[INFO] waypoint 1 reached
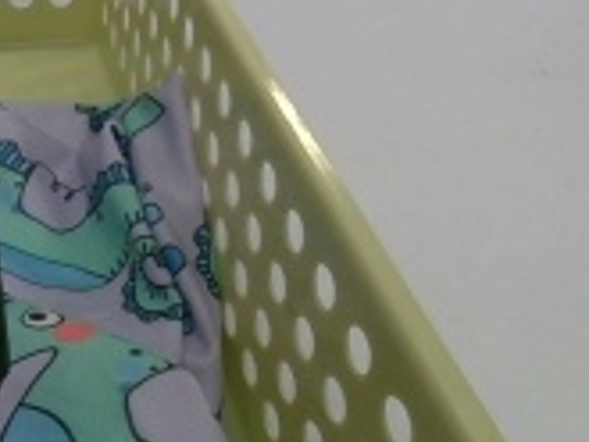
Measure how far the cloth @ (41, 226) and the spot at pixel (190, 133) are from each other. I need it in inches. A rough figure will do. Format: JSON {"result_in": 2}
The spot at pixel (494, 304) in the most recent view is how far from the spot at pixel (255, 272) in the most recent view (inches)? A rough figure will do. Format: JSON {"result_in": 4}
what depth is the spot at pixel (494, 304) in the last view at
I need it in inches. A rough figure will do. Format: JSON {"result_in": 10}
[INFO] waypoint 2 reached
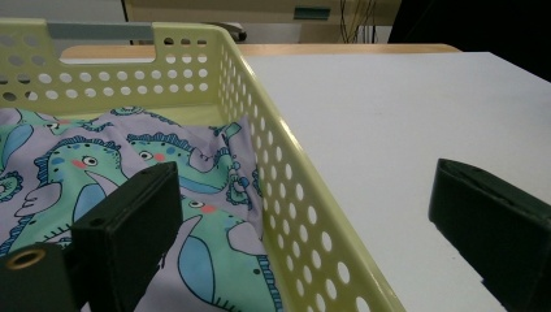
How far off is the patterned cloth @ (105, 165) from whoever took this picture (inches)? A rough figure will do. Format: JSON {"result_in": 8}
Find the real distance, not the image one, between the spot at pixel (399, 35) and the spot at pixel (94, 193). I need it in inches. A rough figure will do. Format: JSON {"result_in": 63}
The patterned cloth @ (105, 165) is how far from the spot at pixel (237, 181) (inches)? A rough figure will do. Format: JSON {"result_in": 4}
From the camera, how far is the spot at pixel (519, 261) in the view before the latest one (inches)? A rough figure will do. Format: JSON {"result_in": 10}
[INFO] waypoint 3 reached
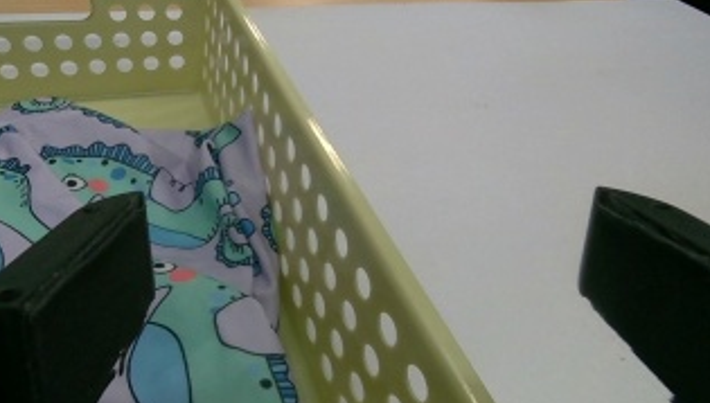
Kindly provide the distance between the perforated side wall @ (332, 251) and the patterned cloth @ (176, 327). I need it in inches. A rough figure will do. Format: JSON {"result_in": 2}
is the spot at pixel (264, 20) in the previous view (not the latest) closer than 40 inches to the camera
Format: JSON {"result": false}
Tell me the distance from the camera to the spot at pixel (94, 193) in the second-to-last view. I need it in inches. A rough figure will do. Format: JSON {"result_in": 7}
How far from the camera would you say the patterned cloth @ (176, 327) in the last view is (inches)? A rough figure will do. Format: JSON {"result_in": 5}
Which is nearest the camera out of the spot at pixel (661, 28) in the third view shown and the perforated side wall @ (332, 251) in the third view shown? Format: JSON {"result": "perforated side wall @ (332, 251) in the third view shown"}
